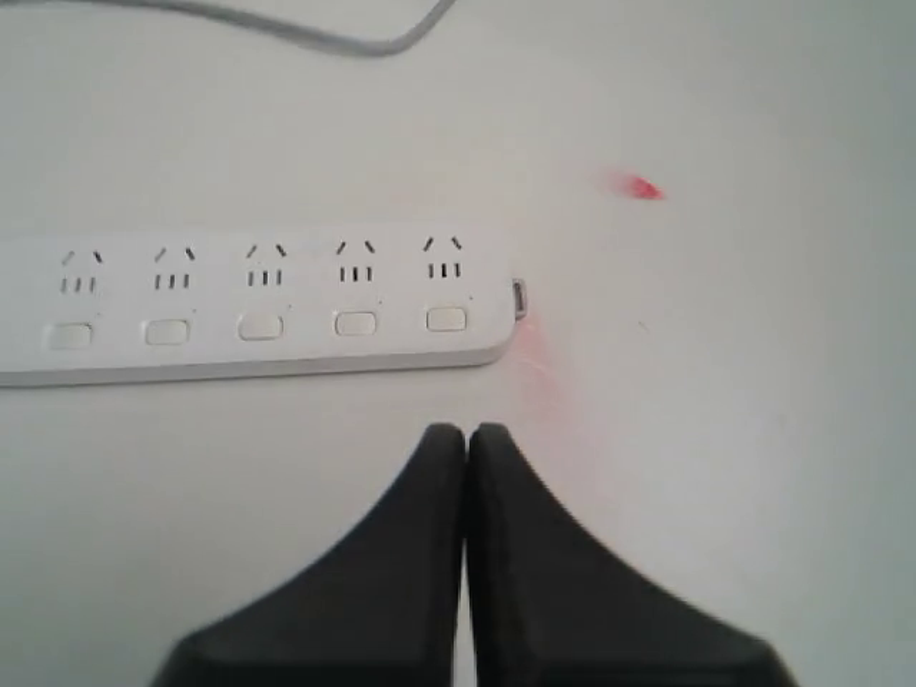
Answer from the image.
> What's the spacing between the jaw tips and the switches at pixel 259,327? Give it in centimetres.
The gap between the jaw tips and the switches at pixel 259,327 is about 22.5 cm.
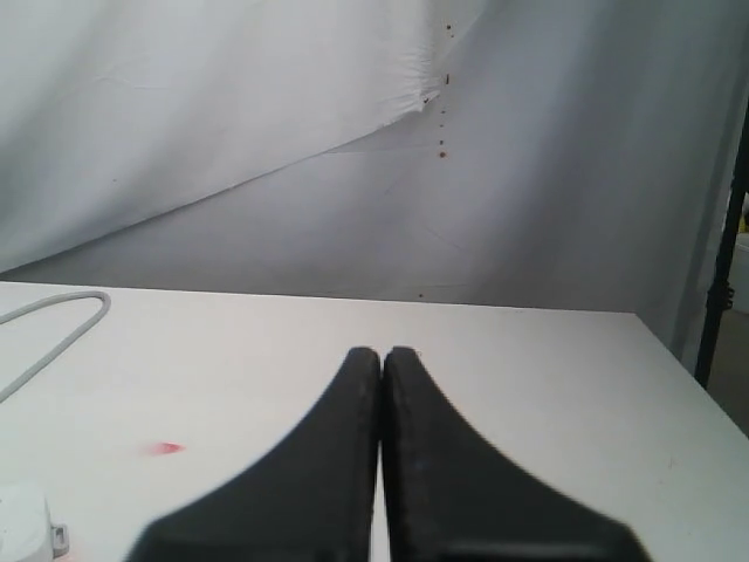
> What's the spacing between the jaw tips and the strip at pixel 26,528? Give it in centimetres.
The gap between the jaw tips and the strip at pixel 26,528 is about 31.0 cm.
